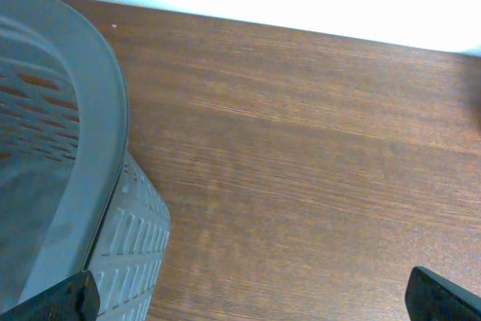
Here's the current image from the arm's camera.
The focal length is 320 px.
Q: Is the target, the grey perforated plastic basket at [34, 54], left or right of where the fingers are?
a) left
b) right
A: a
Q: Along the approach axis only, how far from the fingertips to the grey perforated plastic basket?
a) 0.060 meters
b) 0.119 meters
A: b
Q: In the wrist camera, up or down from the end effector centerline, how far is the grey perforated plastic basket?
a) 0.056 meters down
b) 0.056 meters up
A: b
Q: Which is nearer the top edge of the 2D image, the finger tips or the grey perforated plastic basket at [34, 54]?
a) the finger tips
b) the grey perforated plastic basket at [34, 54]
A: b
